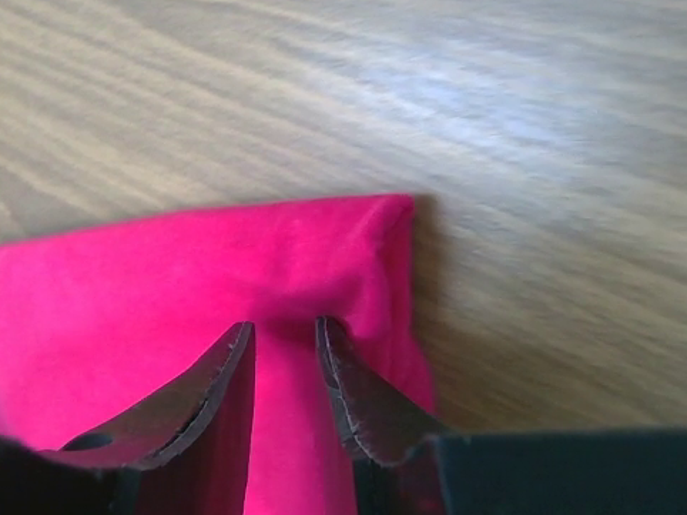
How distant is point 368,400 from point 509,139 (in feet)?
0.221

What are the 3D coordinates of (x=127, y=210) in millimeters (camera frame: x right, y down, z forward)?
(-79, -17, 201)

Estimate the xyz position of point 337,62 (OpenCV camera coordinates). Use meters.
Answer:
(-0.002, -0.050, 0.144)

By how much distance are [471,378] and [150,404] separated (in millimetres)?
80

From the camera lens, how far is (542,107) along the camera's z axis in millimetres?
120

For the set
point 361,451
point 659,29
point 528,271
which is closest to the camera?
point 361,451

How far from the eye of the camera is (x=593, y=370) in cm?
12.3

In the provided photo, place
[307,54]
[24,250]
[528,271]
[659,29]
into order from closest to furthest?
[659,29] → [528,271] → [307,54] → [24,250]

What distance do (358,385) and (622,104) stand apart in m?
0.074

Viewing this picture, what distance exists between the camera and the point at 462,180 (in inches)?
5.20

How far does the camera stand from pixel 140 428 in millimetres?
78

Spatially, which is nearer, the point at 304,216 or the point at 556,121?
the point at 556,121

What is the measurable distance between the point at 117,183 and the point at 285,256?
0.288 feet

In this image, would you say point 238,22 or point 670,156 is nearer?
point 670,156

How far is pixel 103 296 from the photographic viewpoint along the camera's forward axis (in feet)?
0.638

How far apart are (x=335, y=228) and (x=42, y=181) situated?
15.4 centimetres

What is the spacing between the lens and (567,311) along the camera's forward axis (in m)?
0.124

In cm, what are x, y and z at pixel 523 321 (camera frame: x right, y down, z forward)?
(4.0, 1.4, 13.0)

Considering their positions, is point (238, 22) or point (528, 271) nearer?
point (528, 271)

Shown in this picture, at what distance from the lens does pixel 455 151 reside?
0.432ft

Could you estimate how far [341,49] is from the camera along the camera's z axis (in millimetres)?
143

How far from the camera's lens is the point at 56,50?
209mm

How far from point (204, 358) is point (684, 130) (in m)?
0.101
